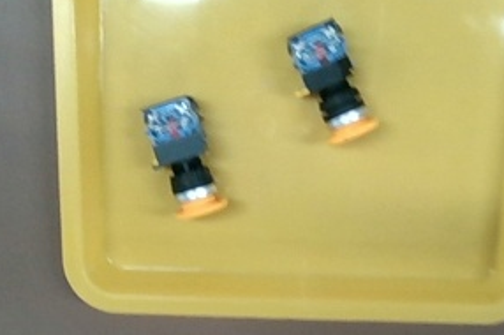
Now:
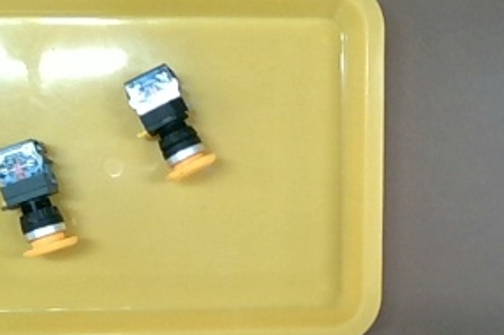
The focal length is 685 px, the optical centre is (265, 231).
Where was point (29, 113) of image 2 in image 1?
[182, 65]
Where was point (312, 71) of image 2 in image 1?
[490, 28]
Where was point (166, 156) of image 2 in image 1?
[327, 118]
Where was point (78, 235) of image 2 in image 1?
[228, 197]
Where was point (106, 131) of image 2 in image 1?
[263, 86]
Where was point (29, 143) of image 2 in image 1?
[184, 100]
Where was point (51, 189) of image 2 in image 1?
[203, 148]
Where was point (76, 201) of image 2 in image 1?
[227, 161]
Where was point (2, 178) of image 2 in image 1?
[155, 136]
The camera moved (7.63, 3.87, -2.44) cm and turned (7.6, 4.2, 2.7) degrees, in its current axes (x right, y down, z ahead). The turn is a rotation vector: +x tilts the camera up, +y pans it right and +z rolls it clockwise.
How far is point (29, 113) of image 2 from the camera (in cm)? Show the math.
In image 1: (182, 65)
Lens distortion: small
With the camera's turn undone = (182, 65) rotated by (-7.6, -4.2, -2.7) degrees = (127, 163)
Parallax in x = 127 − 29 = 98 px
Pixels from centre = 127 − 265 = -138 px
Depth = (focal length × move right − pixels from centre × move ahead) ÷ parallax = (685 × 7.63 − (-138) × (-2.44)) ÷ 98 = (5226.55 − 336.72) ÷ 98 = 4889.83 ÷ 98 = 49.9 cm
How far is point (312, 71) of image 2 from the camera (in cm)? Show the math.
In image 1: (490, 28)
Lens distortion: small
With the camera's turn undone = (490, 28) rotated by (-7.6, -4.2, -2.7) degrees = (423, 118)
Parallax in x = 423 − 312 = 111 px
Pixels from centre = 423 − 265 = 158 px
Depth = (focal length × move right − pixels from centre × move ahead) ÷ parallax = (685 × 7.63 − 158 × (-2.44)) ÷ 111 = (5226.55 − (-385.52)) ÷ 111 = 5612.07 ÷ 111 = 50.6 cm
